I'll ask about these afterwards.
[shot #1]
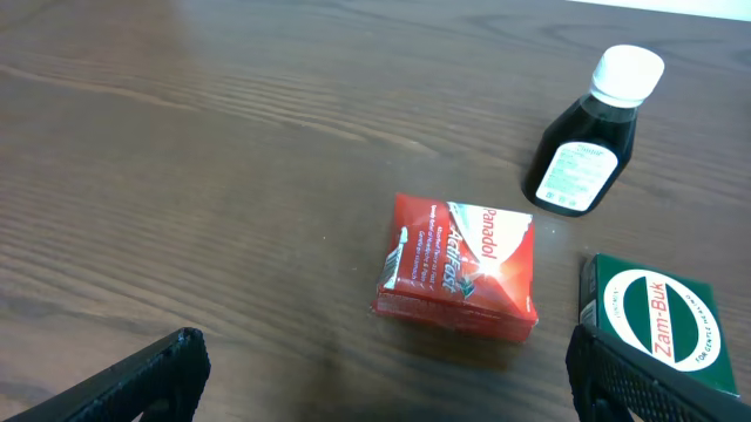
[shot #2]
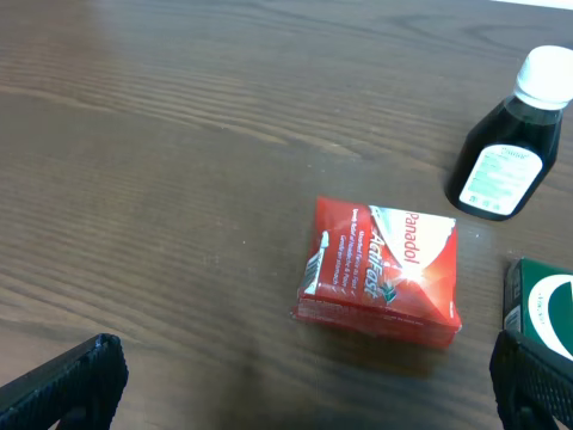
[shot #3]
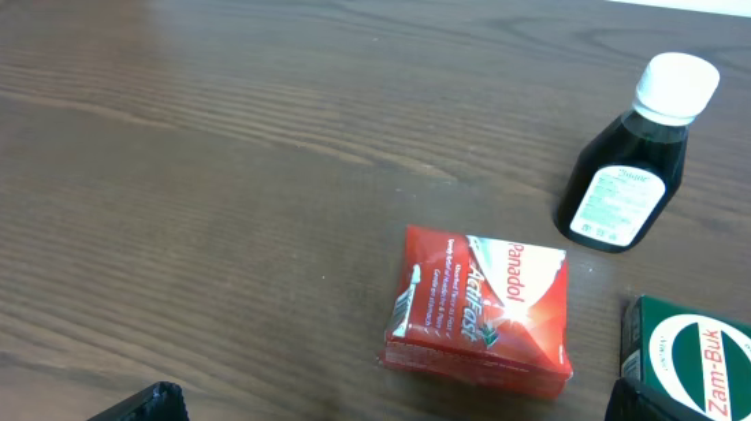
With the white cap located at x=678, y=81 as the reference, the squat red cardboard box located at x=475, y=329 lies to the left in the picture.
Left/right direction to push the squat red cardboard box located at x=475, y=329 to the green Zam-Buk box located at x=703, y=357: right.
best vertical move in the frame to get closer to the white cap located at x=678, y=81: up
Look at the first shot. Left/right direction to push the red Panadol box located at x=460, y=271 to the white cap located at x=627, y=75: right.
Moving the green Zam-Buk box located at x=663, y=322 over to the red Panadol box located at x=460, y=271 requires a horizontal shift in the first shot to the left.
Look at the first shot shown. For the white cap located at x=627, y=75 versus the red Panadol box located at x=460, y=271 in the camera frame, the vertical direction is up.
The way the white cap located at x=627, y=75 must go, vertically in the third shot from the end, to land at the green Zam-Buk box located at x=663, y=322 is down.
